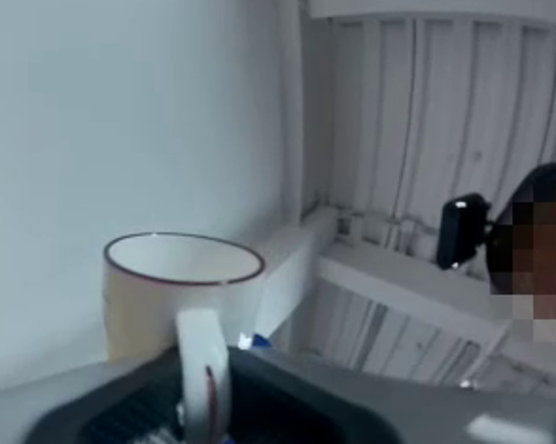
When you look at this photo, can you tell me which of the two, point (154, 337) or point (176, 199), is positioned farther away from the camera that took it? point (176, 199)
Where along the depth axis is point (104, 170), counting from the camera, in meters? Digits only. 0.834
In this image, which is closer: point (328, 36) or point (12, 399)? point (12, 399)
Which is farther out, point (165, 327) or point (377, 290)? point (377, 290)
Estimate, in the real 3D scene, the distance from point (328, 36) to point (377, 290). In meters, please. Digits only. 1.620
